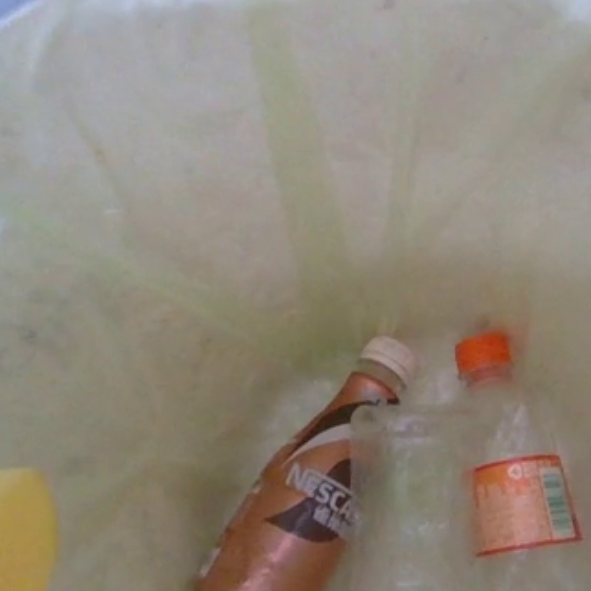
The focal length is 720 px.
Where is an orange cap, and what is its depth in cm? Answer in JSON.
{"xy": [483, 353], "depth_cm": 40.2}
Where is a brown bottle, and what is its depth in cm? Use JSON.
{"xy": [292, 520], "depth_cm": 34.3}
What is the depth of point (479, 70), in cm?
23.0
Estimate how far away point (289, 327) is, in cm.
38.4
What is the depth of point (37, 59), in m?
0.200
